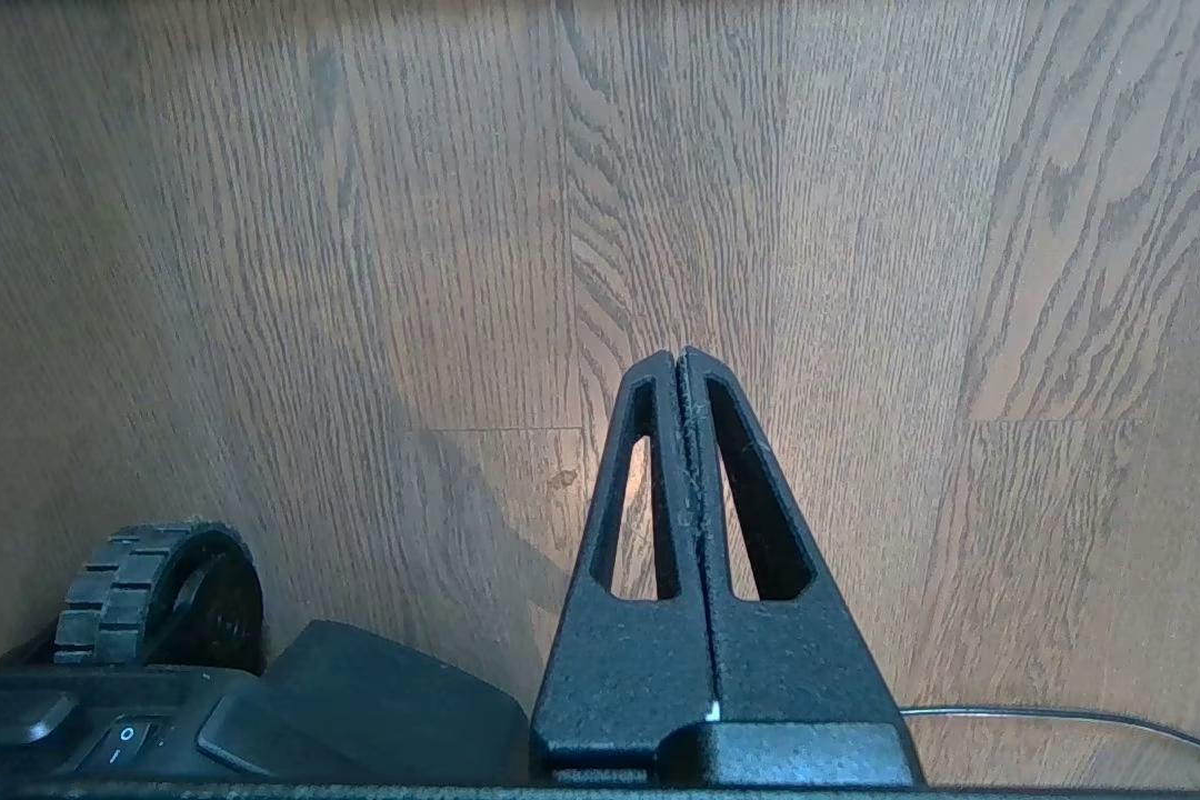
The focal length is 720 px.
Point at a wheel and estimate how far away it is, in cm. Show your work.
Location: (165, 592)
Edges: (69, 590), (261, 598)
Span in pixels = √((261 - 69)² + (598 - 590)²) = 192 px
Actual span ≈ 12.2 cm
Distance = focal length × actual span / span in pixels = 720 × 12.2 / 192 = 45.8 cm
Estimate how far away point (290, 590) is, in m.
0.552
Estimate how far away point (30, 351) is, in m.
0.481
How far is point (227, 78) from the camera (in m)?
0.407
